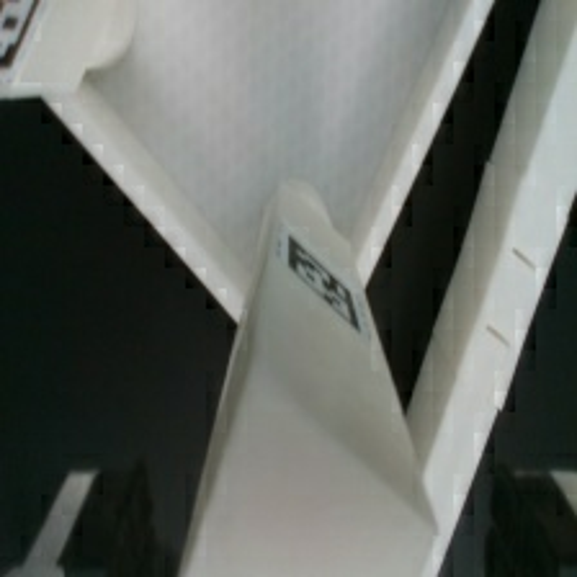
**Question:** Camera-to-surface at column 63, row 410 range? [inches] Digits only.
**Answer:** 7.9

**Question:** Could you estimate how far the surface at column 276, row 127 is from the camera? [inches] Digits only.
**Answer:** 7.1

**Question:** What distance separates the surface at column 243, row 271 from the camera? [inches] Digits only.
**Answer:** 7.2

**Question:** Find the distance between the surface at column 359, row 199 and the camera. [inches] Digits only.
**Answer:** 7.2

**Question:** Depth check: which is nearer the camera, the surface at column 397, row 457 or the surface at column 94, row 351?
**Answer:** surface at column 397, row 457

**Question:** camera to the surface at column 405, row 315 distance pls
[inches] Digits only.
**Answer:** 7.7

